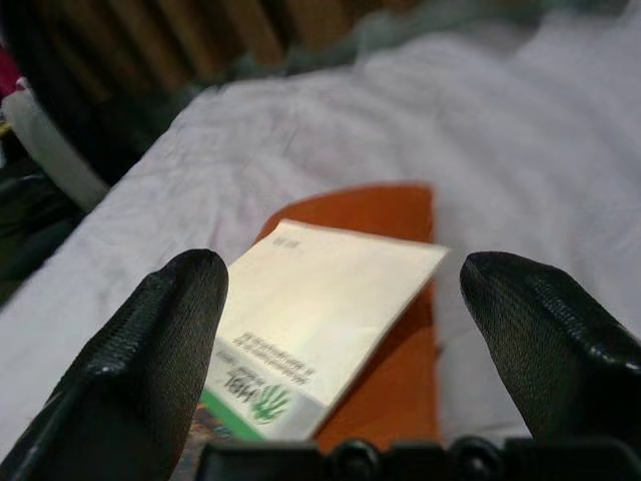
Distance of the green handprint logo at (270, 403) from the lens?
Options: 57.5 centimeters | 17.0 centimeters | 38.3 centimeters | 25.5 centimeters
25.5 centimeters
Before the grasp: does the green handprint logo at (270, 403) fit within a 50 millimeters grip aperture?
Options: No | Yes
Yes
